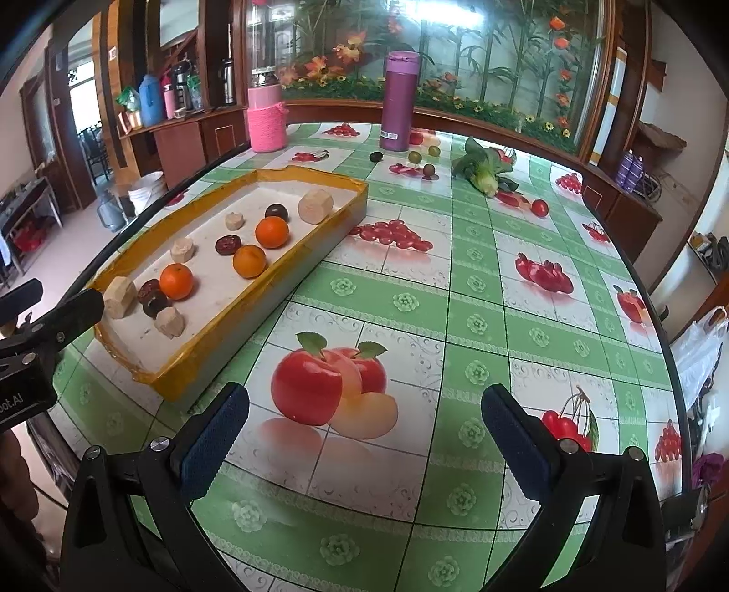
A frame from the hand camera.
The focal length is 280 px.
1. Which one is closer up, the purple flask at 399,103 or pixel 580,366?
pixel 580,366
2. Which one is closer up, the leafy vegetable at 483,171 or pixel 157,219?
pixel 157,219
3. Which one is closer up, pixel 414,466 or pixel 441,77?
pixel 414,466
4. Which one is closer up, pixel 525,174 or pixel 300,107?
pixel 525,174
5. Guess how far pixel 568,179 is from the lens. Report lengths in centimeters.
49 centimetres
